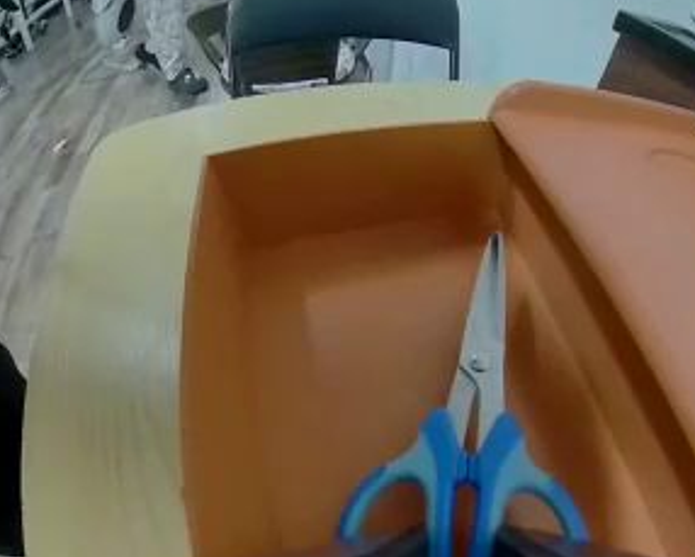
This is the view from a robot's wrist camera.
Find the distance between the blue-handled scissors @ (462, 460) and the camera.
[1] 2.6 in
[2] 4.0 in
[2] 4.0 in
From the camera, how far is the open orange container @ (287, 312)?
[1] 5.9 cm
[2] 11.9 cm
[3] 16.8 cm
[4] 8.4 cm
[3] 16.8 cm
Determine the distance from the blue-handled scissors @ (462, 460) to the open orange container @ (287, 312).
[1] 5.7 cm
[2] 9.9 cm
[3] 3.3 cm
[2] 9.9 cm
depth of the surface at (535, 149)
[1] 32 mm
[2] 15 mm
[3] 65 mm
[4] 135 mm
[4] 135 mm
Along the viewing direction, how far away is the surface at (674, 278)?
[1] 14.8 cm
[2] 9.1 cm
[2] 9.1 cm
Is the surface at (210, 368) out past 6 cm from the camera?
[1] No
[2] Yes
[2] Yes
